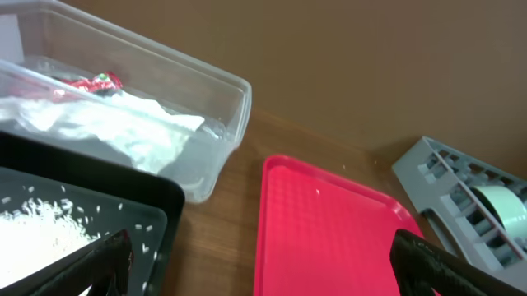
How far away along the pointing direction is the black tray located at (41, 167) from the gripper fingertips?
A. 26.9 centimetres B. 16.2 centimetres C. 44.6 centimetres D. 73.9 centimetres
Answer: B. 16.2 centimetres
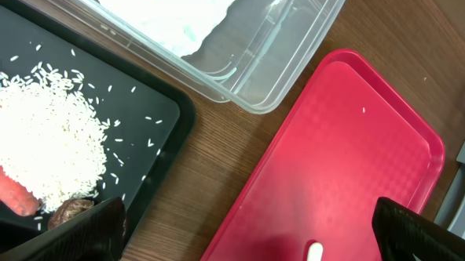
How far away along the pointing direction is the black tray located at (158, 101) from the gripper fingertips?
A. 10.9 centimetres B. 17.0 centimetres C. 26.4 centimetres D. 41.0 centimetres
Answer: B. 17.0 centimetres
